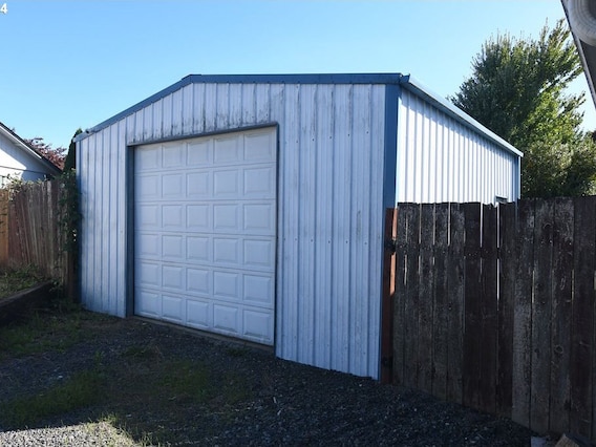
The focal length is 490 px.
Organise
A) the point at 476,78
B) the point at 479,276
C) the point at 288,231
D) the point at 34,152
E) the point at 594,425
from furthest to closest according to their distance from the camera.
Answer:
1. the point at 476,78
2. the point at 34,152
3. the point at 288,231
4. the point at 479,276
5. the point at 594,425

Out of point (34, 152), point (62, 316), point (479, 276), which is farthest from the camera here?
point (34, 152)

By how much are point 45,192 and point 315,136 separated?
5723mm

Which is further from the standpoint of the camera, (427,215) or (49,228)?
(49,228)

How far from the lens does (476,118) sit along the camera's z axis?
19202 mm

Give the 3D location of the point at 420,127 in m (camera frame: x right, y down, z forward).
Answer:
(1.36, -1.07, 5.44)

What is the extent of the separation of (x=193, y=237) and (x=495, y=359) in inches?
172

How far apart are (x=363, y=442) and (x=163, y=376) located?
240 cm

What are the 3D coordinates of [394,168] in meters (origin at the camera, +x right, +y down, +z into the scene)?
(0.95, -0.55, 4.82)

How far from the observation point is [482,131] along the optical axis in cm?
765

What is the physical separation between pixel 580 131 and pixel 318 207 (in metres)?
19.9

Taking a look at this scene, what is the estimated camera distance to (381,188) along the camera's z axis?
4796mm

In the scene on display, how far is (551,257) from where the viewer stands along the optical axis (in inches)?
136

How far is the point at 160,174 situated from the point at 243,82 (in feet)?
7.22

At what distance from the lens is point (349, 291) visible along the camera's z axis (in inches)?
197

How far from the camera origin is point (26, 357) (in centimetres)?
567

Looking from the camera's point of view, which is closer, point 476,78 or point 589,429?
point 589,429

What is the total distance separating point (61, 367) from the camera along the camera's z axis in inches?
209

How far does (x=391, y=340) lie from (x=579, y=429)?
1665mm

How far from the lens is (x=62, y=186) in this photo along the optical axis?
8286 millimetres

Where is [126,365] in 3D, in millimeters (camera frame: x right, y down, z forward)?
(-1909, 1582, 5398)

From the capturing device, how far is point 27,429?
148 inches

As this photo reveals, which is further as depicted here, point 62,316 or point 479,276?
point 62,316
